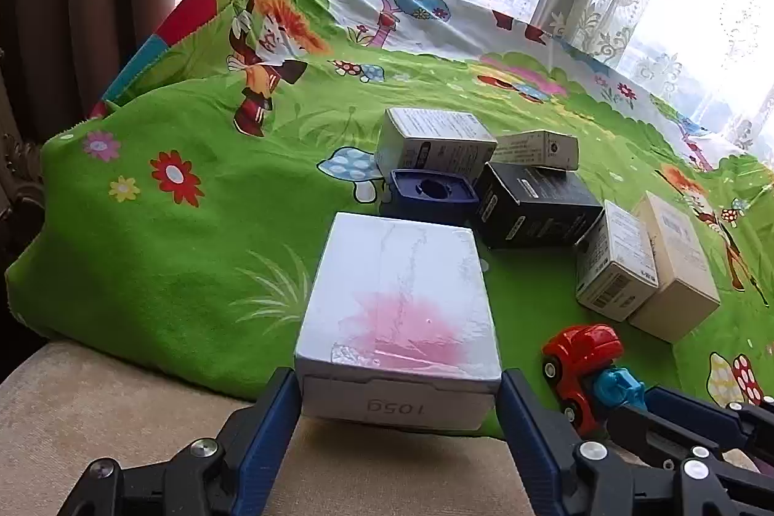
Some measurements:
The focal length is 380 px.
What's the camera depth reading for the green cartoon-printed cloth?
(1) 7.5 cm (2) 1.7 cm (3) 15.6 cm (4) 3.6 cm
(3)
need width of the white box at (398, 332)
(1) 6.4 cm (2) 3.0 cm (3) 1.4 cm (4) 13.9 cm
(1)
Which one is closer to the lens, the white box at (398, 332) or the pink flower at (96, 143), in this image?
(1) the pink flower (2) the white box
(2)
